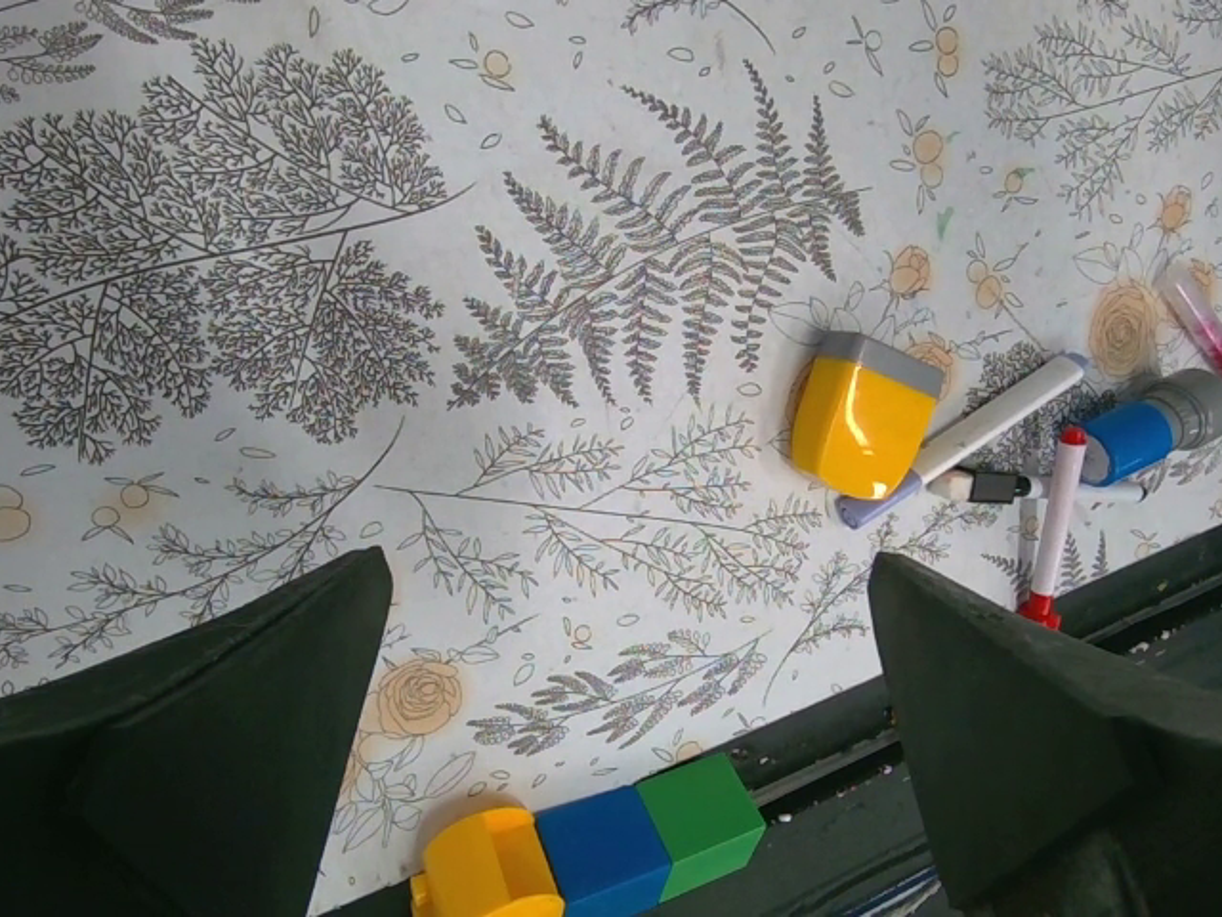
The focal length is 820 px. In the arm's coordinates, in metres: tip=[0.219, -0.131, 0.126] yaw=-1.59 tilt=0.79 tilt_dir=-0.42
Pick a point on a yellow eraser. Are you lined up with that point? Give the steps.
Yellow eraser: at (867, 402)
Spot straight below the gripper: (490, 471)
Offset right in the picture ~ 0.123 m
Offset up in the picture ~ 0.021 m
Picture right, in the arm's axes = (cos(yaw), sin(yaw)) = (cos(-1.59), sin(-1.59)) = (-0.019, -1.000)
Picture up, in the arm's axes = (-sin(yaw), cos(yaw)) = (1.000, -0.019)
Move = offset right * picture right + offset up * picture up = 0.123 * (-0.019, -1.000) + 0.021 * (1.000, -0.019) = (0.019, -0.123) m
Target = tip + move = (0.219, -0.131) + (0.019, -0.123) = (0.238, -0.254) m
Length of the move = sqrt(0.019**2 + (-0.123)**2) = 0.124 m
Lined up (within 0.02 m)? 0.124 >= 0.02, so no
